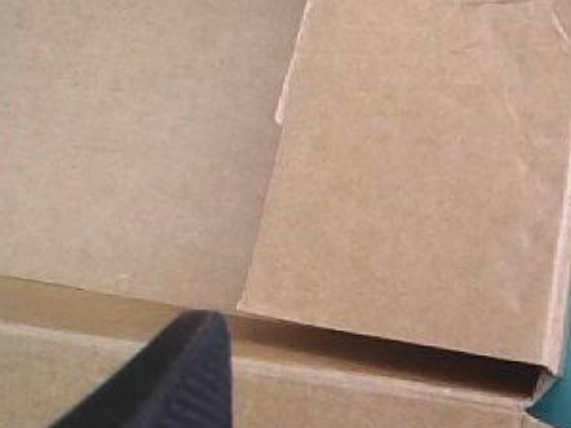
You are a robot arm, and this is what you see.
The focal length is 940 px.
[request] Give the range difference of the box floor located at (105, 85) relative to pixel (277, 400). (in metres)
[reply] 0.151 metres
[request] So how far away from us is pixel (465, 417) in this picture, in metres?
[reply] 0.228 metres
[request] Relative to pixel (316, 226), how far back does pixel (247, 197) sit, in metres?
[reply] 0.104 metres
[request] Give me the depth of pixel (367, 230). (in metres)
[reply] 0.252 metres
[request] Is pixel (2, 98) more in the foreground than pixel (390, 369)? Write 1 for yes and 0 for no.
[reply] 0
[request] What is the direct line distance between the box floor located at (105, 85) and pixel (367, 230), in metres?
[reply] 0.175 metres
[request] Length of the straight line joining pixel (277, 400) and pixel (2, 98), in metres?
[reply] 0.217 metres
